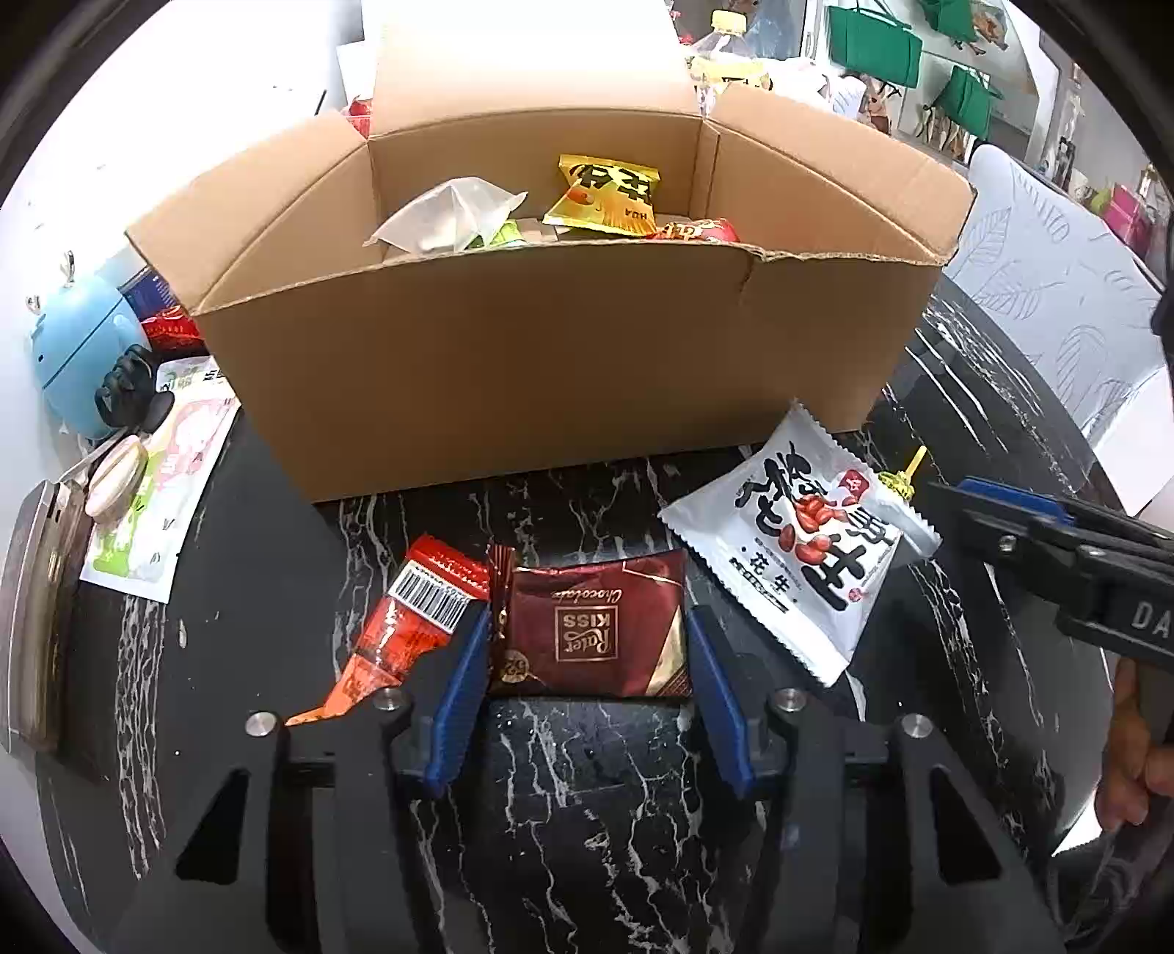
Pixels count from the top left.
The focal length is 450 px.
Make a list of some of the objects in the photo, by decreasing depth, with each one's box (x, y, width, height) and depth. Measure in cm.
1. yellow snack packet: [543, 154, 116, 83]; 24.1 cm
2. white plastic wrapper: [365, 177, 163, 78]; 19.1 cm
3. red orange snack packet: [286, 535, 203, 191]; 12.6 cm
4. white plastic wrapper: [660, 404, 281, 282]; 12.3 cm
5. brown chocolate packet: [487, 545, 204, 153]; 11.5 cm
6. cardboard box: [128, 0, 843, 500]; 10.2 cm

